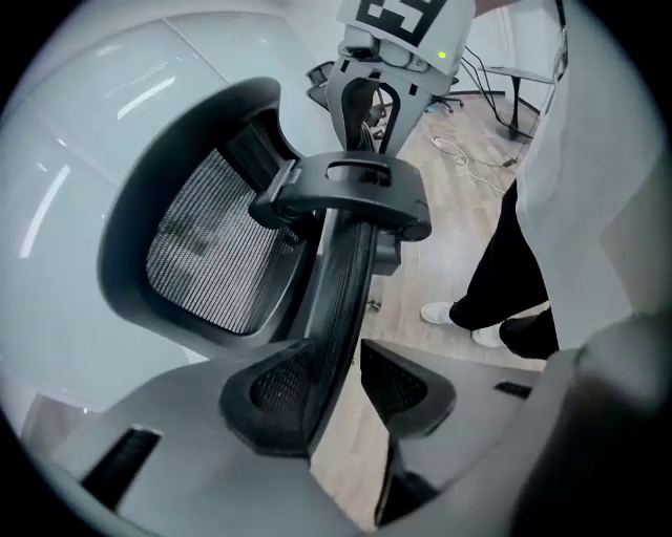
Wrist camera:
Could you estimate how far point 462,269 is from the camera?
around 30.3 in
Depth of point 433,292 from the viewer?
around 31.9 in
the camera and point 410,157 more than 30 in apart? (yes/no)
yes
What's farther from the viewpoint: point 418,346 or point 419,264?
point 419,264
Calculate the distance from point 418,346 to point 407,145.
around 74.8 in
